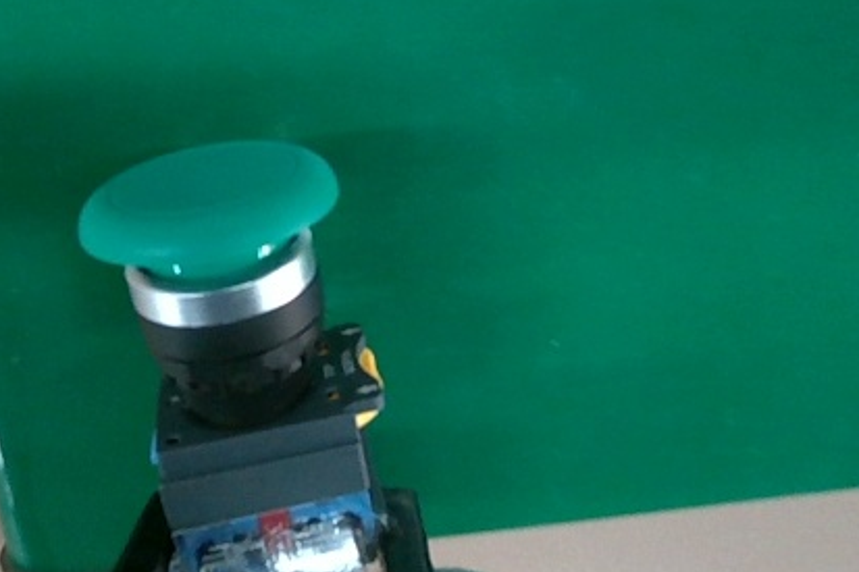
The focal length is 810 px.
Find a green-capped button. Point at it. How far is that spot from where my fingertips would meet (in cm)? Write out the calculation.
Where the fingertips would meet: pixel (284, 536), depth ~ 16.4 cm
Green-capped button: pixel (196, 213), depth ~ 11.5 cm
Forward = object depth - fingertip depth = 11.5 - 16.4 = -4.9 cm
Right of the fingertips ~ -0.9 cm
Down from the fingertips ~ -6.5 cm
Distance = sqrt(forward**2 + right**2 + down**2) = sqrt((-4.9)**2 + (-0.9)**2 + (-6.5)**2) = 8.2 cm
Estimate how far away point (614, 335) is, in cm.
18.3
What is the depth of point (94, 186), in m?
0.166
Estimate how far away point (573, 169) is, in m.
0.171
